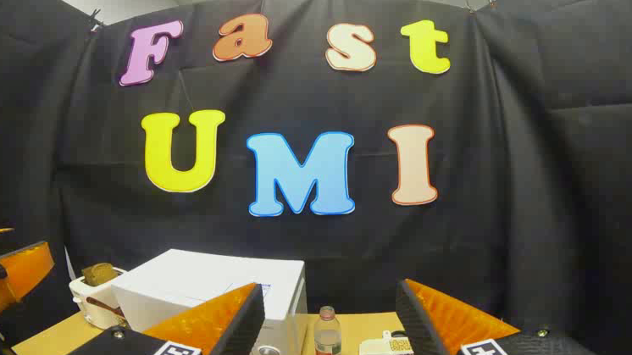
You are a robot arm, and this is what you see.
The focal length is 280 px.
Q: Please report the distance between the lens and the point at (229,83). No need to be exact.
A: 84cm
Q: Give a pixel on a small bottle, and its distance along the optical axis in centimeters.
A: (328,339), 46cm
